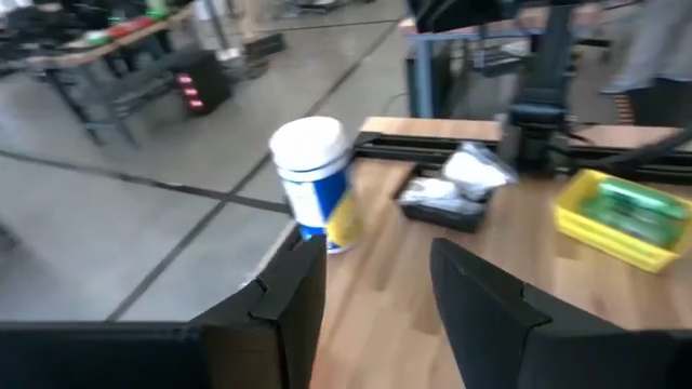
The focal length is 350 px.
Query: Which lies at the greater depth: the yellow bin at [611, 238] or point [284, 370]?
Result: the yellow bin at [611, 238]
